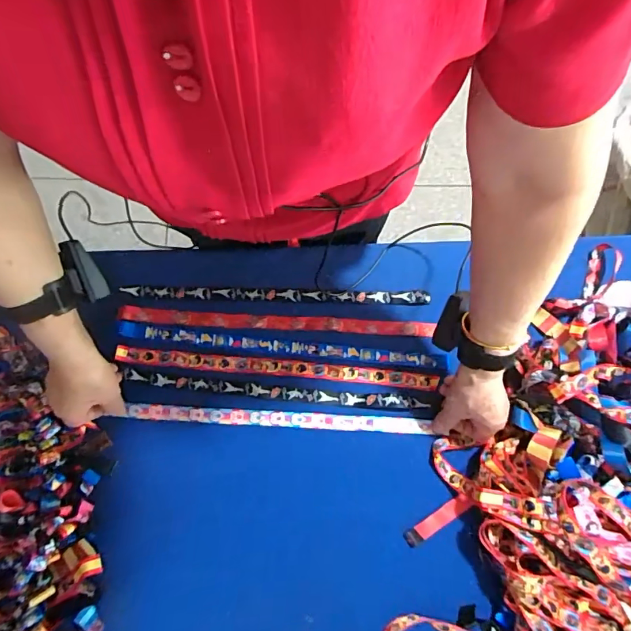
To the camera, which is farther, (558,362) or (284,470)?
(284,470)

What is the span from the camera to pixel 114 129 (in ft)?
0.661

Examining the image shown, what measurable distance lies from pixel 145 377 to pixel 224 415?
12.2 cm

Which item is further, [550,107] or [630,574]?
[630,574]

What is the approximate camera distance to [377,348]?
0.601 m

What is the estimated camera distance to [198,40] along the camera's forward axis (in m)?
0.166

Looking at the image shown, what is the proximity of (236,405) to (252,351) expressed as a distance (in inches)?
3.04

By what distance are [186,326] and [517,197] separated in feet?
1.489

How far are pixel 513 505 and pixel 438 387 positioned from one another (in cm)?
16.1

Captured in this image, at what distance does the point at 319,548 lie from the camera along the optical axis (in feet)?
2.112

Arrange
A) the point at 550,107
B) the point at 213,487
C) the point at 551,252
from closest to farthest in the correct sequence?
the point at 550,107
the point at 551,252
the point at 213,487

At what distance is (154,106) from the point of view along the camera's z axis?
19.5cm

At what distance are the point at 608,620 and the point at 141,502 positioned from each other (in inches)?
22.73

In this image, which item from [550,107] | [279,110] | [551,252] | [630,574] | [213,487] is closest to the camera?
[279,110]

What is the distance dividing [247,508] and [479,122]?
0.599 meters

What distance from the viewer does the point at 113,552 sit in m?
0.540

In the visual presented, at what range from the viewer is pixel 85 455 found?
553 millimetres

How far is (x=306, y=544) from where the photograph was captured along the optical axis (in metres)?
0.646

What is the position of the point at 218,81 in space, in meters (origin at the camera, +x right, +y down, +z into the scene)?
(-0.041, -0.099, 0.179)

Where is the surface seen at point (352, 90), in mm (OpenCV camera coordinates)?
(16, -96, 181)

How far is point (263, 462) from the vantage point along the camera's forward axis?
27.11 inches

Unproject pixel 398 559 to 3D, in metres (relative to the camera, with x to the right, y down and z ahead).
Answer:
(0.121, 0.358, 0.622)

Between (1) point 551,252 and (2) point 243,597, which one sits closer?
(1) point 551,252
